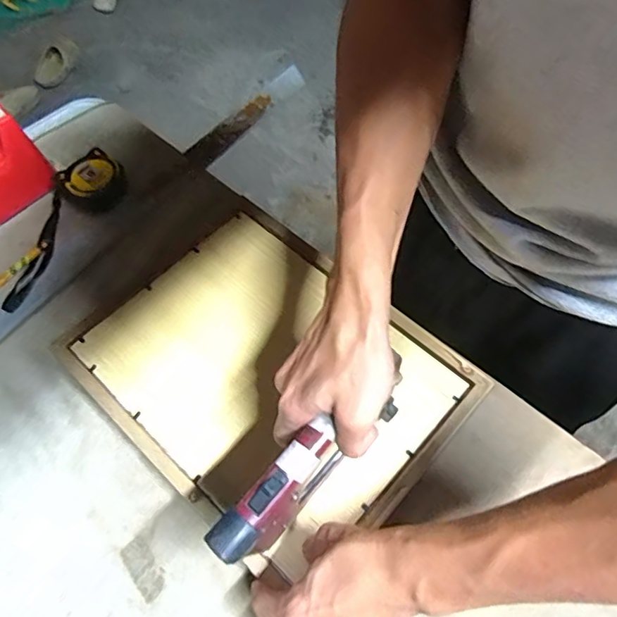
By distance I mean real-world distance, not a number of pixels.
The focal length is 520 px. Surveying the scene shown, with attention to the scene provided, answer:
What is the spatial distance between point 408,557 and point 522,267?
0.225 m

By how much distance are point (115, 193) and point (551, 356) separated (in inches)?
19.40

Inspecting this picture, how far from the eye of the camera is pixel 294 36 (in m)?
2.294

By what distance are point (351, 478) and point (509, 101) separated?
12.15 inches

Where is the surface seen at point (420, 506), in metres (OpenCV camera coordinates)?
(0.096, 0.170, 0.447)

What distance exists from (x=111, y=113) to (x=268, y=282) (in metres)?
0.355

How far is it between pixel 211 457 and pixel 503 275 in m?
0.289

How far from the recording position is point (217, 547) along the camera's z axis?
0.303 metres

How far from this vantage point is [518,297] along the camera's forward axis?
0.447 metres

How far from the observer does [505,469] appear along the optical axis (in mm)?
465

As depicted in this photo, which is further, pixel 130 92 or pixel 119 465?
pixel 130 92

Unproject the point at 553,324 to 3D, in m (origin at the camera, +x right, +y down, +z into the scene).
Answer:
(0.209, 0.014, 0.445)

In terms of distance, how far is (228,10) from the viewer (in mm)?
2234

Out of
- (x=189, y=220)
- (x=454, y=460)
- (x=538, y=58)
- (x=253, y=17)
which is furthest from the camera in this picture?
(x=253, y=17)

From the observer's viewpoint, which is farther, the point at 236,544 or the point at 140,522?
the point at 140,522

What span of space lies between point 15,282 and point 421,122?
0.450m

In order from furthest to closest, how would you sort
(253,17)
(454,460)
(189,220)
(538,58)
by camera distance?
(253,17) > (189,220) > (454,460) > (538,58)

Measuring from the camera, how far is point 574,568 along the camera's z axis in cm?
25.4

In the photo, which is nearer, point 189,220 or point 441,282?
point 441,282

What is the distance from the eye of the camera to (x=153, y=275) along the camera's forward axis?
1.833ft

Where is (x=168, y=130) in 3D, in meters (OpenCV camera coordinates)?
(-0.525, -0.667, 1.957)

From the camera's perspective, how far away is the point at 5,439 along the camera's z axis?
472 mm

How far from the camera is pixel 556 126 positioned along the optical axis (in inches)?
10.45
